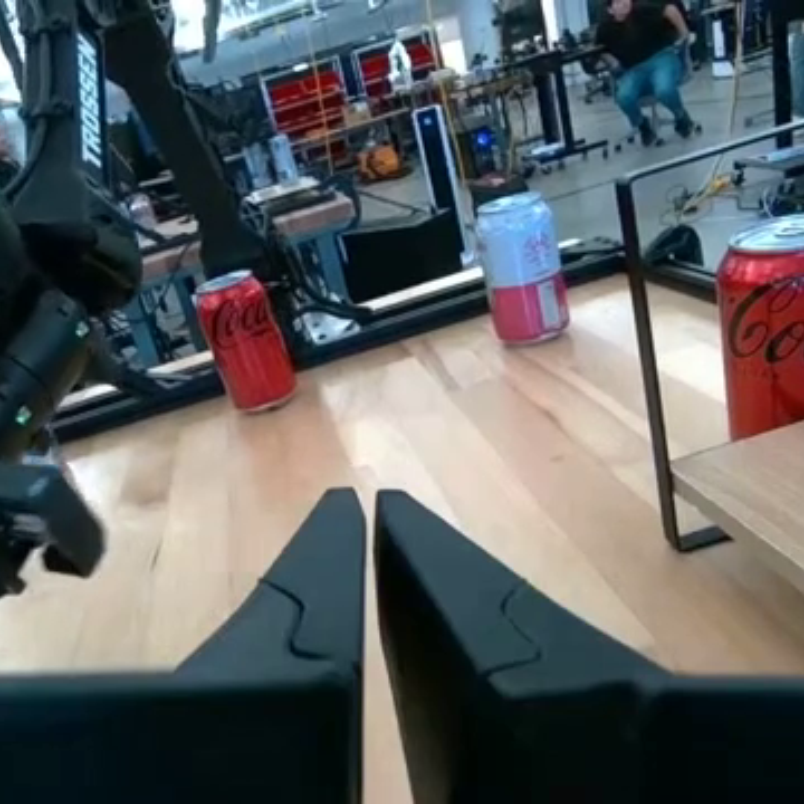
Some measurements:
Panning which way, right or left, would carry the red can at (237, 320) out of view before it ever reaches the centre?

right

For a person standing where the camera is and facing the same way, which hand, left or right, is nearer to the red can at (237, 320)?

left

